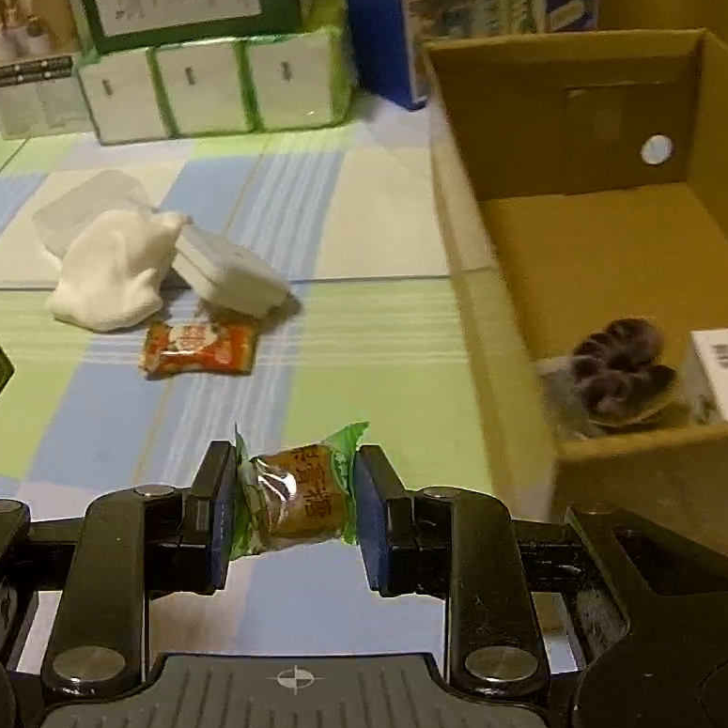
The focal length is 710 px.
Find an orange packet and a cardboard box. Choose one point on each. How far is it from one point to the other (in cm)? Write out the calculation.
Orange packet: pixel (200, 348), depth ≈ 42.5 cm
Cardboard box: pixel (720, 245), depth ≈ 43.4 cm
Offset in the image plane ≈ 36.4 cm
Depth offset = 43.4 - 42.5 = 0.9 cm
Straight-line distance = √(offset in the image plane² + depth offset²) = √(36.4² + 0.9²) = 36.4 cm
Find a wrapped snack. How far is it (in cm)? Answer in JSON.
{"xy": [297, 494], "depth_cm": 13.5}
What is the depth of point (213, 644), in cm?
28.8
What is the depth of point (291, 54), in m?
0.598
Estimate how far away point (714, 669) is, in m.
0.051
